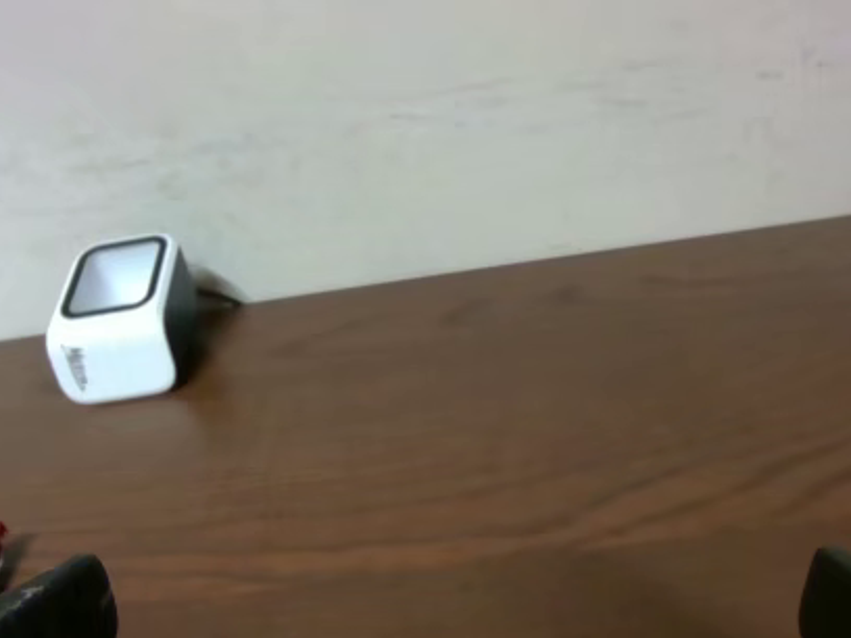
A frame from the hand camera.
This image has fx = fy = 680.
Prompt: If you swept your gaze across the photo from one side edge to the other, which edge, left or right, should you start from to reach the white scanner as late as possible?
Response: right

Prompt: Should someone behind the camera, looking the same way, grab the white scanner with their right or left hand to avoid reaching across their body?
Response: left

